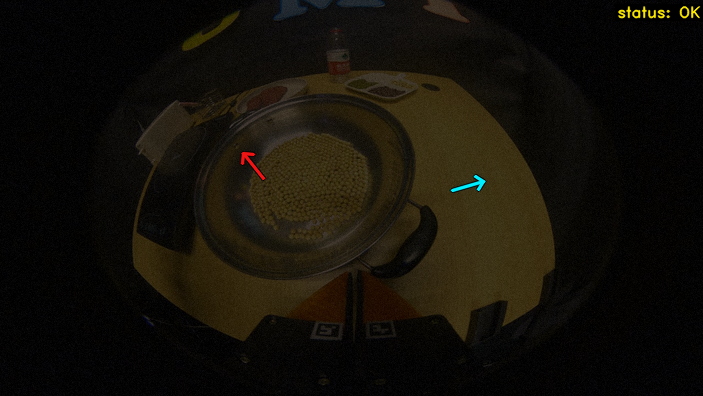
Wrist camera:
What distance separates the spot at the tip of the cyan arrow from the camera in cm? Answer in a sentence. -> The camera is separated from the spot at the tip of the cyan arrow by 22.7 cm.
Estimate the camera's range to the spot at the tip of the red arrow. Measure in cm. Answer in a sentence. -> Seen from the camera, the spot at the tip of the red arrow lies at a depth of 23.6 cm.
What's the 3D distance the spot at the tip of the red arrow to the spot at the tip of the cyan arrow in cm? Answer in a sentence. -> The 3D distance between the spot at the tip of the red arrow and the spot at the tip of the cyan arrow comes to 39.2 cm.
